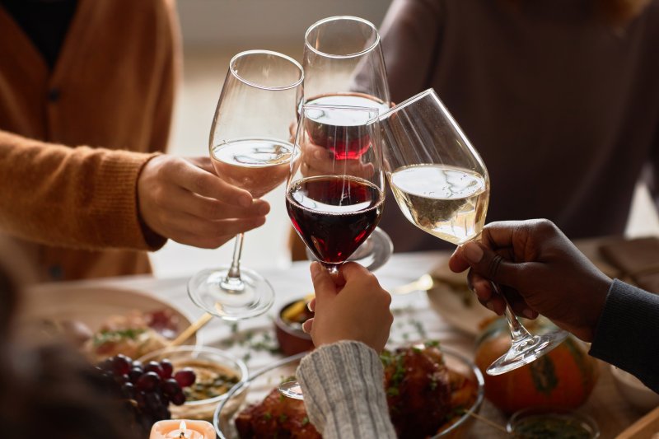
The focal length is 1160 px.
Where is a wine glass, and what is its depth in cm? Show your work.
Pixel: (334, 186)
Endpoints: (301, 396), (346, 107)
Size in the image = √((346 − 301)² + (396 − 107)²) = 292 px
Actual size ≈ 24.3 cm
Distance = focal length × actual size ÷ size in the image = 1160 × 24.3 ÷ 292 = 96.5 cm
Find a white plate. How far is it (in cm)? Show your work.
Pixel: (91, 305)
Endpoints: (24, 301), (189, 319)
Size in the image = √((189 − 24)² + (319 − 301)²) = 166 px
Actual size ≈ 19.4 cm
Distance = focal length × actual size ÷ size in the image = 1160 × 19.4 ÷ 166 = 135.6 cm
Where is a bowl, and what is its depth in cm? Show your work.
Pixel: (289, 367)
Endpoints: (217, 407), (482, 389)
Size in the image = √((482 − 217)² + (407 − 389)²) = 266 px
Actual size ≈ 26.2 cm
Distance = focal length × actual size ÷ size in the image = 1160 × 26.2 ÷ 266 = 114.3 cm
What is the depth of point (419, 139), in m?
0.99
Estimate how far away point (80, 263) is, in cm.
169.2
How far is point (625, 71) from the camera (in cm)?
177.2
